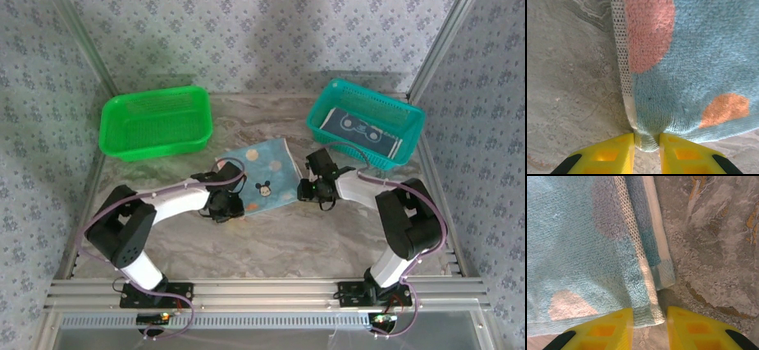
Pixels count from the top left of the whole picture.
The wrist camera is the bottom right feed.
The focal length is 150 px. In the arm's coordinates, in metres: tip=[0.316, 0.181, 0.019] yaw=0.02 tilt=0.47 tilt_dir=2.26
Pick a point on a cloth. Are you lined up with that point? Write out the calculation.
Cloth: pixel (570, 241)
Going straight down, the gripper lands at: (650, 314)
Offset right in the picture ~ -0.054 m
Offset up in the picture ~ 0.046 m
Picture right, in the arm's axes = (cos(yaw), sin(yaw)) = (cos(0.02), sin(0.02)) = (1.000, 0.020)
Picture up, in the arm's axes = (-sin(yaw), cos(yaw)) = (-0.020, 1.000)
Move = offset right * picture right + offset up * picture up = -0.054 * (1.000, 0.020) + 0.046 * (-0.020, 1.000) = (-0.055, 0.045) m
New position = tip + move = (0.316, 0.181) + (-0.055, 0.045) = (0.261, 0.226) m
Length of the move = sqrt((-0.055)**2 + 0.045**2) = 0.071 m
Lined up (within 0.02 m)? 0.071 >= 0.02, so no
